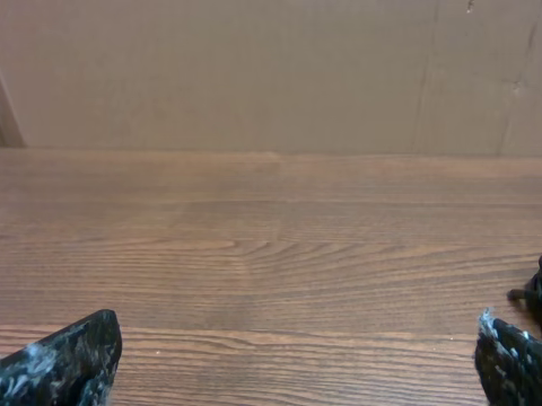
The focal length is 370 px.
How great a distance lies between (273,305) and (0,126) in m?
0.618

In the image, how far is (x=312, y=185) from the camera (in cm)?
52.3

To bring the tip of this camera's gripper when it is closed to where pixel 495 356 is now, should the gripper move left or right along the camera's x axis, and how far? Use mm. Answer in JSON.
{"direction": "right", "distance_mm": 46}

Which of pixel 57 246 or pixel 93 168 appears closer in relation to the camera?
pixel 57 246

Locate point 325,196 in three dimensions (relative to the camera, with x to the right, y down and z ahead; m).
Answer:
(0.075, -0.008, 0.493)

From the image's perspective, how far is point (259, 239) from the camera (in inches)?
16.44

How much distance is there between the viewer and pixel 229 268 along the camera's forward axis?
37.6 cm

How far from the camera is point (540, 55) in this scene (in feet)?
1.680

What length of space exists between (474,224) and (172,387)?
0.366m

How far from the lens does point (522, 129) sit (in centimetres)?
56.7

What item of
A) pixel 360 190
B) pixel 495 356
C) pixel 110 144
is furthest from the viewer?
pixel 110 144

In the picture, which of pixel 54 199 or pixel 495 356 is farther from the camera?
pixel 54 199

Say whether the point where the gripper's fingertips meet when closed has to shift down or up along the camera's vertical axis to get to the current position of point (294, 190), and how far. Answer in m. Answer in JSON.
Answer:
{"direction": "up", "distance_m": 0.052}

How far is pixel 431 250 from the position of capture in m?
0.383

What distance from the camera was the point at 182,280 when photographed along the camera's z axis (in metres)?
0.364

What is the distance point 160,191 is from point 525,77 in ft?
1.880

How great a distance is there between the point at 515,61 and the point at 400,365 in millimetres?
502

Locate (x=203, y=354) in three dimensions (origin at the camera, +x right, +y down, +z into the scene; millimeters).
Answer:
(-51, 118, 288)

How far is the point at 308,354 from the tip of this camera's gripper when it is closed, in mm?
205

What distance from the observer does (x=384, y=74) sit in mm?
551

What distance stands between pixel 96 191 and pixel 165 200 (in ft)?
0.357

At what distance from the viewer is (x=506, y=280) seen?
33.7cm

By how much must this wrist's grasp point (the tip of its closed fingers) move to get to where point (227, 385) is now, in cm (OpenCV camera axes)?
(-3.8, 9.6, 16.9)

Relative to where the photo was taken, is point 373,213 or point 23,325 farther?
point 373,213

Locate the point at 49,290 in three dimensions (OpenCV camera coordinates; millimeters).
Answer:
(-208, 83, 363)

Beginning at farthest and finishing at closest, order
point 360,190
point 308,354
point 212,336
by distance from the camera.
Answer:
point 360,190
point 212,336
point 308,354

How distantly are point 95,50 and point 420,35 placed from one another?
49.0 cm
